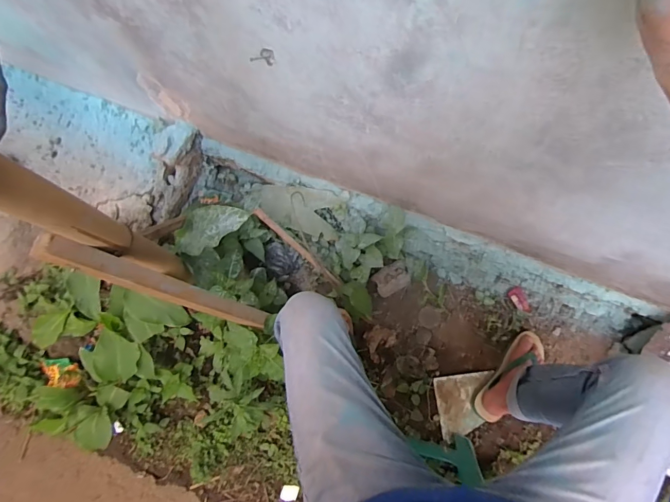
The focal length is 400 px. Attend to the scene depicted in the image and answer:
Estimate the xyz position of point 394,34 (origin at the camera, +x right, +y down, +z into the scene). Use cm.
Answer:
(7.7, -27.7, 51.4)

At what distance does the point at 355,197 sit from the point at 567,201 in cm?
54.6

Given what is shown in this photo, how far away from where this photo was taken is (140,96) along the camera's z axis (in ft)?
3.426

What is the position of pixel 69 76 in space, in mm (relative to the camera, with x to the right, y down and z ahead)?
(-680, -448, 1027)

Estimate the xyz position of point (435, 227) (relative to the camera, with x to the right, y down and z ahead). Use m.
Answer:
(0.278, -0.065, 1.108)

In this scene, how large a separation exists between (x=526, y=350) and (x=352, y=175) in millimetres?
664

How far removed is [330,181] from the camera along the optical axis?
110.2cm

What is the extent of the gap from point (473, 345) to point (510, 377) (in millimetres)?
144

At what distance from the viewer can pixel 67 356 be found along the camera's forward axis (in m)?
1.148

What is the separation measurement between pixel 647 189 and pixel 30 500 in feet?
5.297

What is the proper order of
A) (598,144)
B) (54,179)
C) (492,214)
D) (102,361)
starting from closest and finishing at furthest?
(598,144)
(492,214)
(102,361)
(54,179)

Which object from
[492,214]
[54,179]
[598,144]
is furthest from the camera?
[54,179]

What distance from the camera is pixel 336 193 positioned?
3.706ft

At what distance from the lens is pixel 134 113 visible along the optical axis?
3.895 ft

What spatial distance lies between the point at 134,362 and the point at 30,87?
0.898 metres

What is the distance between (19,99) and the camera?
46.96 inches

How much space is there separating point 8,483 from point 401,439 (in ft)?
3.874

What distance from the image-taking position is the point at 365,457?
1.882 feet

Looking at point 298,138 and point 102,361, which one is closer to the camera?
point 298,138

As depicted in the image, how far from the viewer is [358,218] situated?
3.770 ft

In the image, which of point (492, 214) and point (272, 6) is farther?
point (492, 214)

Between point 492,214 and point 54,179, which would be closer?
point 492,214

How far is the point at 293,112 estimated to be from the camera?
832 millimetres
